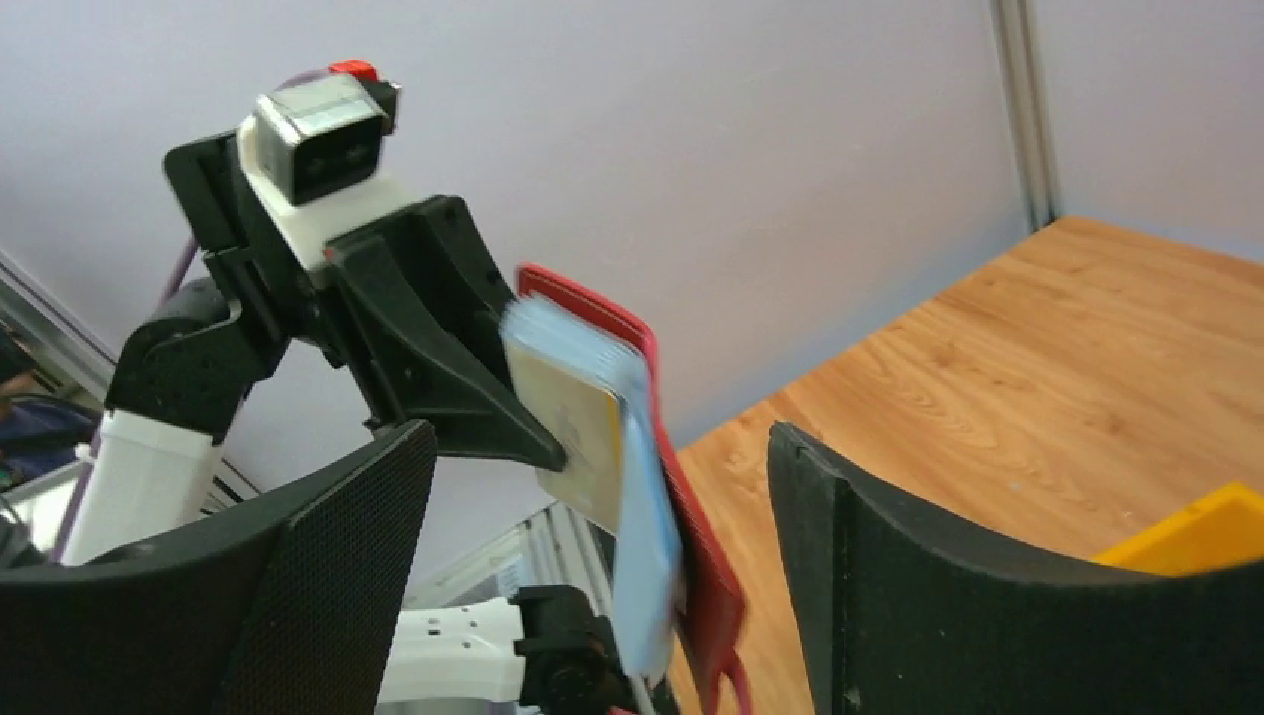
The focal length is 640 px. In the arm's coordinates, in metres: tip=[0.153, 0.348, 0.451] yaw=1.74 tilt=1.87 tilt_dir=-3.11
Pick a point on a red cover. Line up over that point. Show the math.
Red cover: pixel (708, 621)
Going straight down, the gripper lands at: (707, 617)
Gap right in the image ≈ -0.001 m
Gap up in the image ≈ 0.001 m
Image right, in the arm's axes = (cos(yaw), sin(yaw)) = (cos(1.74), sin(1.74)) = (-0.168, 0.986)
Image up, in the arm's axes = (-sin(yaw), cos(yaw)) = (-0.986, -0.168)
Move = gap right × image right + gap up × image up = -0.001 × (-0.168, 0.986) + 0.001 × (-0.986, -0.168) = (-0.001, -0.001) m
Target = tip + move = (0.153, 0.348) + (-0.001, -0.001) = (0.152, 0.347) m
Length of the move = √((-0.001)² + (-0.001)²) = 0.001 m
Lined up to begin with (within 0.02 m)? 0.001 < 0.02, so yes
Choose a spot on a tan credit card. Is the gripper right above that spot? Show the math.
Tan credit card: pixel (573, 405)
Going straight down, the gripper lands at: (707, 617)
Gap right in the image ≈ -0.030 m
Gap up in the image ≈ 0.070 m
Image right, in the arm's axes = (cos(yaw), sin(yaw)) = (cos(1.74), sin(1.74)) = (-0.168, 0.986)
Image up, in the arm's axes = (-sin(yaw), cos(yaw)) = (-0.986, -0.168)
Move = gap right × image right + gap up × image up = -0.030 × (-0.168, 0.986) + 0.070 × (-0.986, -0.168) = (-0.064, -0.041) m
Target = tip + move = (0.153, 0.348) + (-0.064, -0.041) = (0.089, 0.307) m
Length of the move = √((-0.064)² + (-0.041)²) = 0.076 m
Lined up (within 0.02 m)? 0.076 ≥ 0.02, so no
